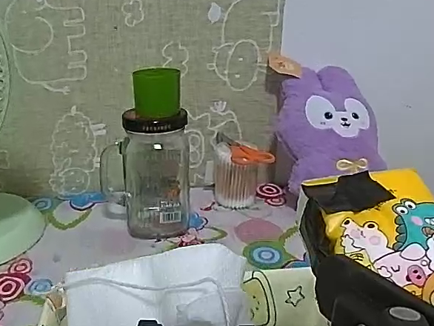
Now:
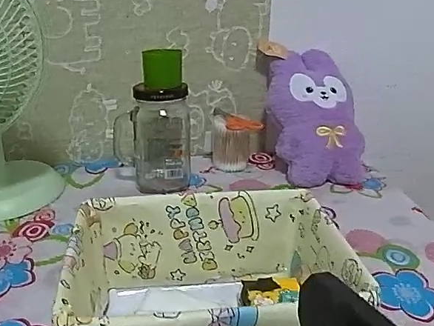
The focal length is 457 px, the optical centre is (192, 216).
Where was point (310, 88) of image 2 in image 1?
[329, 114]
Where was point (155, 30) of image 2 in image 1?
[148, 45]
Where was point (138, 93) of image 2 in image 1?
[128, 122]
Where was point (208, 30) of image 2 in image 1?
[210, 43]
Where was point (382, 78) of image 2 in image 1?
[405, 98]
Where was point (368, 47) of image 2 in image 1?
[391, 63]
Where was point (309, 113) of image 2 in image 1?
[326, 143]
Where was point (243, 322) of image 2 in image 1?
out of view
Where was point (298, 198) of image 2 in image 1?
hidden
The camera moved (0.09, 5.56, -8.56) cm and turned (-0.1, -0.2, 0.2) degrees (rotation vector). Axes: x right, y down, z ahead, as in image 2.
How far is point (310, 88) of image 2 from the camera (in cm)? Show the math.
In image 1: (329, 114)
Lens distortion: too large to triangulate
Depth ≈ 62.8 cm
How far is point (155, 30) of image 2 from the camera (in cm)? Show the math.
In image 1: (148, 45)
Lens distortion: too large to triangulate
Depth ≈ 64.6 cm
